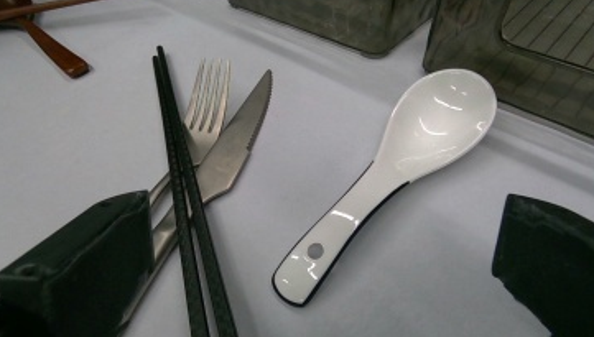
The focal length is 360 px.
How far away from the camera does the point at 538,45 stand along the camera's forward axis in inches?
8.61

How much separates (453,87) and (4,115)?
0.267 m

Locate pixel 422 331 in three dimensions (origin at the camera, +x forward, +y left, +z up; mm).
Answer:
(120, -42, -55)

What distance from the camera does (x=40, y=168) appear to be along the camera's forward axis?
188 millimetres

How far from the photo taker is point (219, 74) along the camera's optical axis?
193mm

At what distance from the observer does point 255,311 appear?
12.9 cm

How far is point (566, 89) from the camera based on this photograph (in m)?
0.163

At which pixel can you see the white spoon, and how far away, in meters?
[397, 168], 0.153 meters

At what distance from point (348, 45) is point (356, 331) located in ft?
0.575

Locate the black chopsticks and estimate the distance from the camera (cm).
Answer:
[185, 217], 15.2 cm

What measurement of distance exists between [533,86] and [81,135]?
0.239 meters

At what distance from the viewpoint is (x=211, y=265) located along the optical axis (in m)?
0.137

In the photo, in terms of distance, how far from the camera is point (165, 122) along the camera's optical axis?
19.5 centimetres

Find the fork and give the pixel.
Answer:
[206,102]

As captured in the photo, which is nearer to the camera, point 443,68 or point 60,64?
point 443,68

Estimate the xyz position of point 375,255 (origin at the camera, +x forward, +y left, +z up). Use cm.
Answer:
(14.0, -3.1, -3.4)

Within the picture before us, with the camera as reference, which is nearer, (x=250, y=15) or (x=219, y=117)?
(x=219, y=117)

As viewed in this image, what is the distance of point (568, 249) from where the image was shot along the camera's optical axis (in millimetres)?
70

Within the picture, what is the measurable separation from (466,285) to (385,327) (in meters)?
0.034

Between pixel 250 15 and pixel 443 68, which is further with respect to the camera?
pixel 250 15
